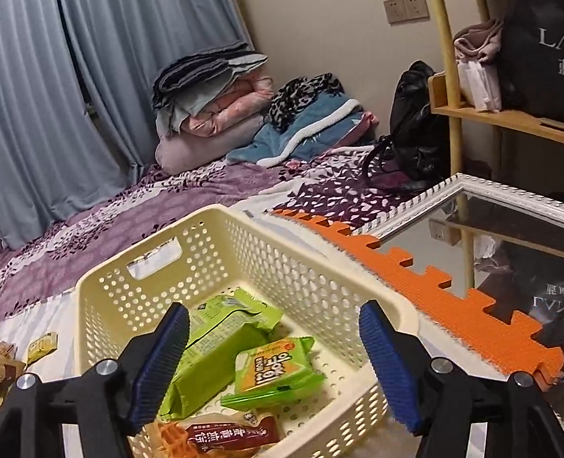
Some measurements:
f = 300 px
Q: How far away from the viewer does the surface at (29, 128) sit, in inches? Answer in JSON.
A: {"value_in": 43}
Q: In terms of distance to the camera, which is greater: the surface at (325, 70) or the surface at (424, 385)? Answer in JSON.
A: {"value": "surface at (325, 70)"}
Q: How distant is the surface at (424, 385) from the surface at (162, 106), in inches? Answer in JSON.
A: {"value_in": 54}
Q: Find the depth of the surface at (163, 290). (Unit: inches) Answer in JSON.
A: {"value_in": 13}
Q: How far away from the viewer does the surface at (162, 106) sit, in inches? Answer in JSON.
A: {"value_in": 47}
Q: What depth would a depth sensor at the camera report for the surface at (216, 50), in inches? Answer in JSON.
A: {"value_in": 46}
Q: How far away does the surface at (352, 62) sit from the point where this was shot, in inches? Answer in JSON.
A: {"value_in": 41}
